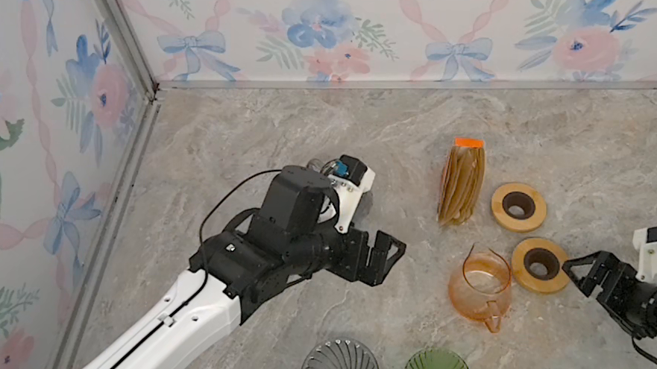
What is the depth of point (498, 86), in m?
1.273
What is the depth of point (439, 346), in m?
0.881
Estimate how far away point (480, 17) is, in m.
1.158
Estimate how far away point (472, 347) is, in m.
0.877
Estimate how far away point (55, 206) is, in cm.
93.0
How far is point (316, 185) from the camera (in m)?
0.610
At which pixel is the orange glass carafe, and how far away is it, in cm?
(476, 294), 95.2 cm
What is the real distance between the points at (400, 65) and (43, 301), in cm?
80.7
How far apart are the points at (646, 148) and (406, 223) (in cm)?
53.4
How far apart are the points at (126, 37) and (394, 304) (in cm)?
76.6
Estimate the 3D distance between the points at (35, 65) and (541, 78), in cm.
100.3
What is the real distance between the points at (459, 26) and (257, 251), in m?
0.767
